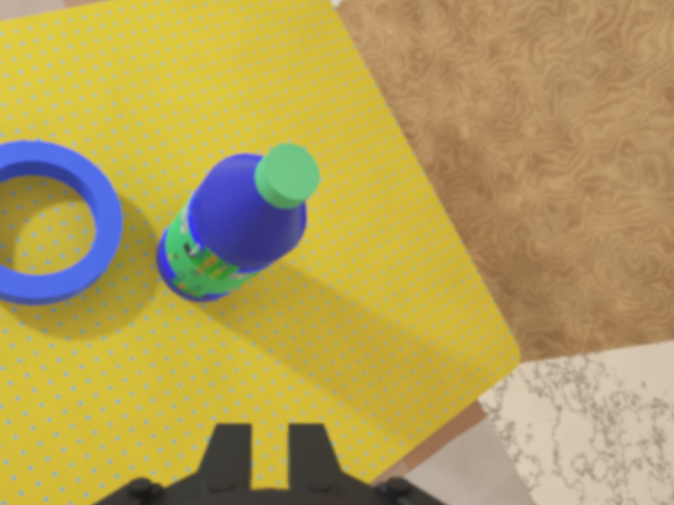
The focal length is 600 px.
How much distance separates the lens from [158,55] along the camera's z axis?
459 millimetres

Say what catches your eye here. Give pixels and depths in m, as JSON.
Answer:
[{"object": "bottle", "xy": [238, 222], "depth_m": 0.309}]

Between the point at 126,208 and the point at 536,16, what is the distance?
54.1cm

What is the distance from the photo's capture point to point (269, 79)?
504 mm

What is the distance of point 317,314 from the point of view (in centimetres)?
46.4

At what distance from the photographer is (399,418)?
473 millimetres

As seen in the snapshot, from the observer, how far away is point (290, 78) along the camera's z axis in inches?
20.28

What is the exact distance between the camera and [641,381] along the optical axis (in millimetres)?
1541

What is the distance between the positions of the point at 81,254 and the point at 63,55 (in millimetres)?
152

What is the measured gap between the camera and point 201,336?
1.357ft

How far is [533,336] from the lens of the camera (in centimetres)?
92.1

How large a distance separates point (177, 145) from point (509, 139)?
507 mm

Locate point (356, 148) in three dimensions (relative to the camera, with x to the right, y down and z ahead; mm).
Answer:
(16, -91, 528)

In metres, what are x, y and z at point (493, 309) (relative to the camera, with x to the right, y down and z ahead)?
(0.139, 0.052, 0.552)
